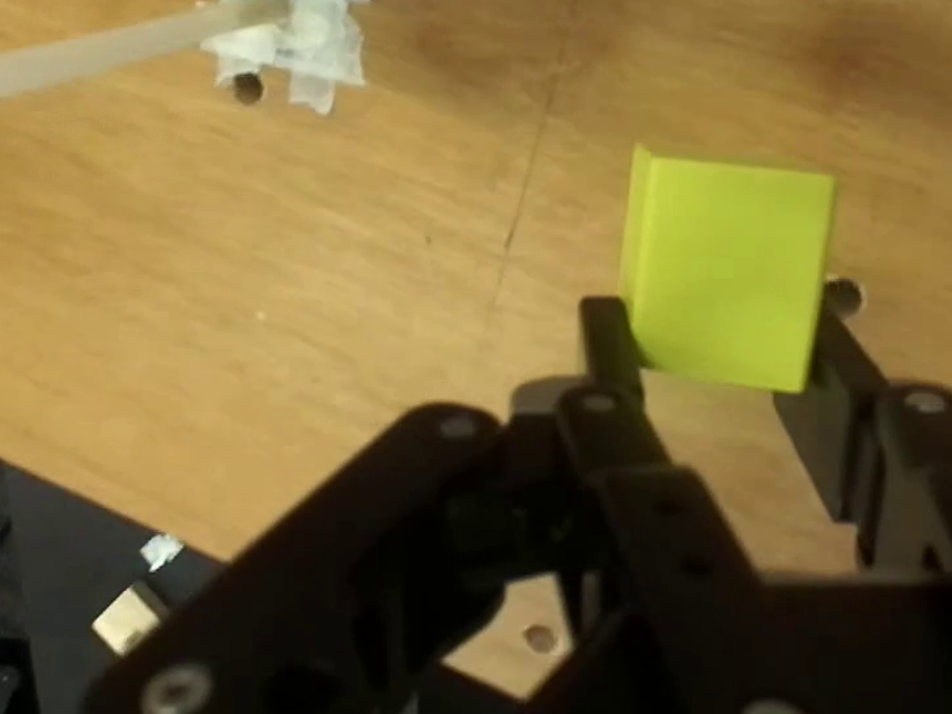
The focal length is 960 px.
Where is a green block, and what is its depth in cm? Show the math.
Location: (730, 222)
Endpoints: (706, 380), (736, 165)
Apparent size = √((736 − 706)² + (380 − 165)²) = 217 px
Real size ≈ 3.5 cm
Depth = focal length × real size ÷ apparent size = 960 × 3.5 ÷ 217 = 15.5 cm
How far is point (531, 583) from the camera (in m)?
0.272
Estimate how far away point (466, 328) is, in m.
0.255
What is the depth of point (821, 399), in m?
0.147
